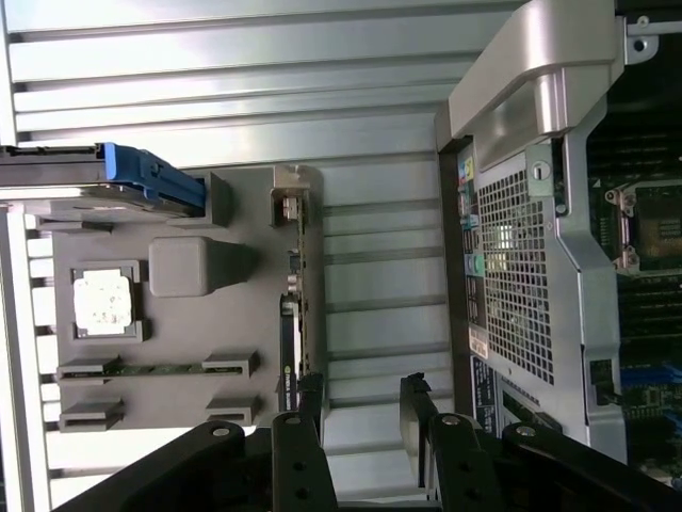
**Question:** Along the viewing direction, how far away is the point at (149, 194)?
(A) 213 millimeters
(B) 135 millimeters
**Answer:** A

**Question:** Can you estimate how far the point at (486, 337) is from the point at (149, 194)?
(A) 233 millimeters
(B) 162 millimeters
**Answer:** A

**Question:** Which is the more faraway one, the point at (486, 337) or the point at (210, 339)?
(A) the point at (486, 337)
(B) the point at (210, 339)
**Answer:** B

